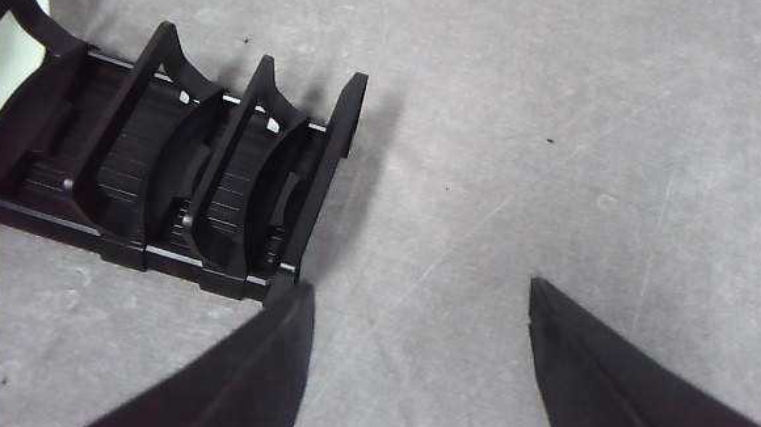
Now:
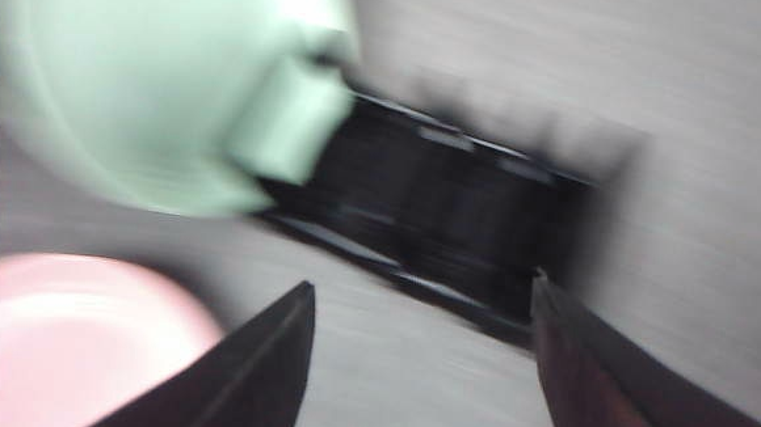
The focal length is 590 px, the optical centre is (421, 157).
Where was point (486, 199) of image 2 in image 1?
[220, 156]
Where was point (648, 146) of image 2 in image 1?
[387, 94]
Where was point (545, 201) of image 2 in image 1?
[283, 153]
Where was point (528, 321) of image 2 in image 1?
[263, 275]
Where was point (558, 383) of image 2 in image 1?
on the gripper
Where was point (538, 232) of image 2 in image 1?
[276, 185]
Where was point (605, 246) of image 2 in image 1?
[346, 193]
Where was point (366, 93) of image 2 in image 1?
[75, 47]
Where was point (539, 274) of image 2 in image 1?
[277, 227]
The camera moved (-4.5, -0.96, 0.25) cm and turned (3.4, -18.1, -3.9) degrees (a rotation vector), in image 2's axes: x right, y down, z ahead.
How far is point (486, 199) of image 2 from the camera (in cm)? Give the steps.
Same point in image 1: (220, 156)
Lens distortion: small
Without the rotation = (220, 156) rotated by (-3.4, 18.1, 3.9) degrees = (413, 184)
Disparity in x = 413 - 486 = -73 px
Pixels from centre = 413 - 421 = -8 px
Depth = (focal length * move right - pixels from centre * move ahead) / disparity = (590 * (-4.5) - (-8) * 0.25) / (-73) = (-2655 - (-2)) / (-73) = -2653 / (-73) = 36.3 cm
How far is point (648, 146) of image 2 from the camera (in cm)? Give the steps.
Same point in image 1: (387, 94)
Lens distortion: small
Without the rotation = (387, 94) rotated by (-3.4, 18.1, 3.9) degrees = (580, 132)
Disparity in x = 580 - 648 = -68 px
Pixels from centre = 580 - 421 = 159 px
Depth = (focal length * move right - pixels from centre * move ahead) / disparity = (590 * (-4.5) - 159 * 0.25) / (-68) = (-2655 - 39.75) / (-68) = -2694.75 / (-68) = 39.6 cm
